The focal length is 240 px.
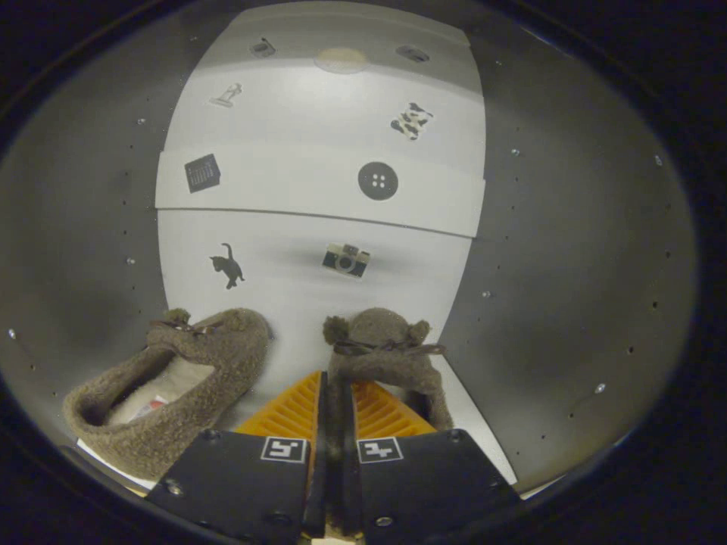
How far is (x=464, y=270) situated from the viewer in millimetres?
248

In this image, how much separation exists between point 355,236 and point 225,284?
13.7 cm

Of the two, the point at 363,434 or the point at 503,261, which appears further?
the point at 503,261

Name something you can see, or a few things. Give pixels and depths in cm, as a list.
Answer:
- white back panel (326, 182): 19.0 cm

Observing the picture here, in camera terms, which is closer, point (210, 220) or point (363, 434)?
point (363, 434)

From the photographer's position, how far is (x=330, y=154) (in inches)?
7.16

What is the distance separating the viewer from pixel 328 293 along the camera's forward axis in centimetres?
22.9

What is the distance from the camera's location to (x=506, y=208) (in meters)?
0.197

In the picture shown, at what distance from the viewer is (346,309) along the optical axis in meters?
0.239

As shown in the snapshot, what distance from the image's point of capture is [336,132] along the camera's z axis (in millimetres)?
175

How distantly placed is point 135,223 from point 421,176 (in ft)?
0.882

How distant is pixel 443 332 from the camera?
0.885 ft

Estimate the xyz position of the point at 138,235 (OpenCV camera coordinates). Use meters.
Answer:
(-0.207, -0.042, 0.151)

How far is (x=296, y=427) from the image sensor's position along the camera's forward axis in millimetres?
77

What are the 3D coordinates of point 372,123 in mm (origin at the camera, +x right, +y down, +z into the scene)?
(14, -151, 176)

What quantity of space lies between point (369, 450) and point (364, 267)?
0.182 metres

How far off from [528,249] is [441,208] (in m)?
0.092

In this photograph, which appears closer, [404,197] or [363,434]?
[363,434]
